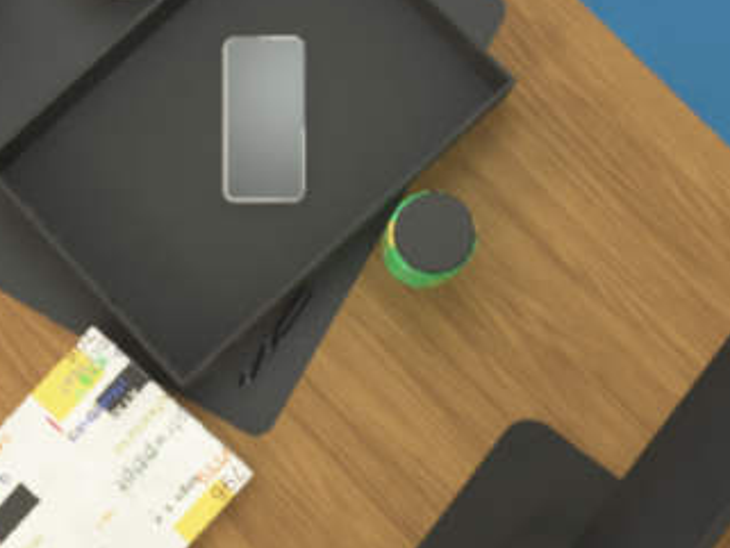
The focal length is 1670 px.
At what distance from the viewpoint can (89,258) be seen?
1.462m

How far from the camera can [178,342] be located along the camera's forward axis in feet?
4.789

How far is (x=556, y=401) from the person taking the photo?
4.832 ft

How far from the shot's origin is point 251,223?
1470 mm

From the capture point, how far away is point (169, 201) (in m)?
1.469

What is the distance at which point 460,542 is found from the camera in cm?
145.0

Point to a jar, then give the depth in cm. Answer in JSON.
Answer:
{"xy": [428, 239], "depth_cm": 134.6}

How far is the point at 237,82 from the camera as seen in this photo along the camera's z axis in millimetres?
1472
